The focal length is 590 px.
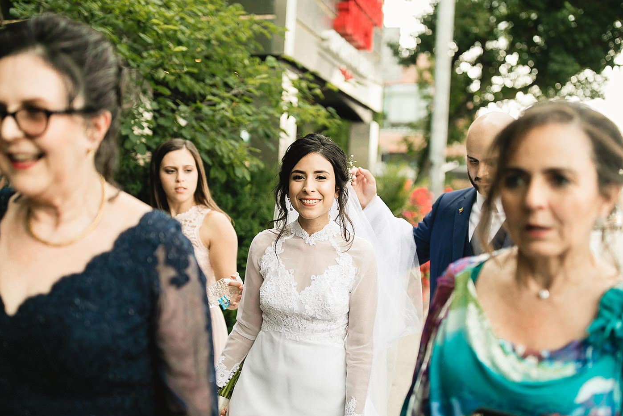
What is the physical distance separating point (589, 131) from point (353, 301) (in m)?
1.62

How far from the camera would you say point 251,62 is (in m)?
5.41

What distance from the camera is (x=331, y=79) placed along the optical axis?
9946 millimetres

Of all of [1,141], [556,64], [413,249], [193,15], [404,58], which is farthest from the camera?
[404,58]

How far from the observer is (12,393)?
1.45 m

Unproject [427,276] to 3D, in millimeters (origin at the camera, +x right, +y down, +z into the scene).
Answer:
(1839, 1087, 9376)

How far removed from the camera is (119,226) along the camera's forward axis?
1556 mm

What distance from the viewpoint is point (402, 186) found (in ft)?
37.1

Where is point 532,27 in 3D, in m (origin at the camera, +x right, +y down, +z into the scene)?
(7.20, -5.90, 19.45)

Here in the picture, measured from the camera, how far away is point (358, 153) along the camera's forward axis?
43.5 ft

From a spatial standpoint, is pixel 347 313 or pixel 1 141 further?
pixel 347 313

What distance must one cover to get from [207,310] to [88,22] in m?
3.64

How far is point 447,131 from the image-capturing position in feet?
73.1

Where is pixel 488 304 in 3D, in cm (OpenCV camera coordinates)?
(49, 27, 164)

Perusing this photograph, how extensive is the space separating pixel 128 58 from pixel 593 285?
3.92m

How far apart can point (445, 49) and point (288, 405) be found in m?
7.58

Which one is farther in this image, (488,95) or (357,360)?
(488,95)

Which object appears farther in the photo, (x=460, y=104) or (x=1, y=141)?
(x=460, y=104)

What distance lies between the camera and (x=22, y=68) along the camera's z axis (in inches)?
55.8

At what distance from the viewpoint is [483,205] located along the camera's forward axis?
1745mm

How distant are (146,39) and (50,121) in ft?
11.0

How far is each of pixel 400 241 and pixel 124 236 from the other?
2.33 m

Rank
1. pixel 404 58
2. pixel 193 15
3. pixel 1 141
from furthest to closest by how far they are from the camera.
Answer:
pixel 404 58
pixel 193 15
pixel 1 141
